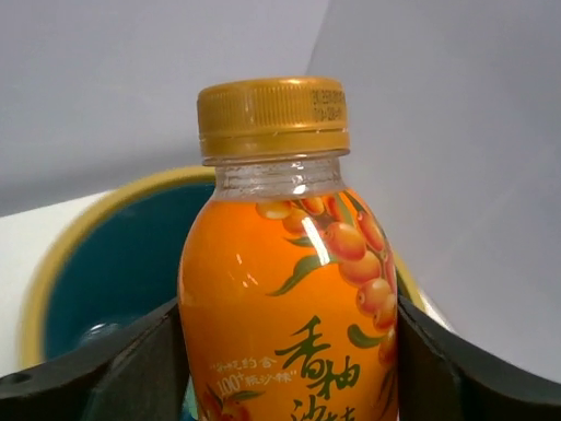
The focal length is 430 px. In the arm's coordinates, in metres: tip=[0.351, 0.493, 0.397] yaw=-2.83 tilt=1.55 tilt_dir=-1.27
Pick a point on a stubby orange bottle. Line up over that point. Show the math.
Stubby orange bottle: at (287, 271)
Going straight down, the gripper lands at: (292, 304)
Offset right in the image ≈ -0.011 m
Offset up in the image ≈ -0.018 m, ignoring height (the point only appears above the landing spot because of the viewpoint)
Image right, in the arm's axes = (cos(yaw), sin(yaw)) = (cos(-2.83), sin(-2.83)) = (-0.952, -0.307)
Image up, in the arm's axes = (-sin(yaw), cos(yaw)) = (0.307, -0.952)
Move = offset right × image right + offset up × image up = -0.011 × (-0.952, -0.307) + (-0.018) × (0.307, -0.952) = (0.005, 0.021) m
Goal = tip + move = (0.351, 0.493) + (0.005, 0.021) = (0.356, 0.514) m
Length of the move = √(0.005² + 0.021²) = 0.022 m
Lined up before the move (within 0.02 m)? 0.022 ≥ 0.02, so no
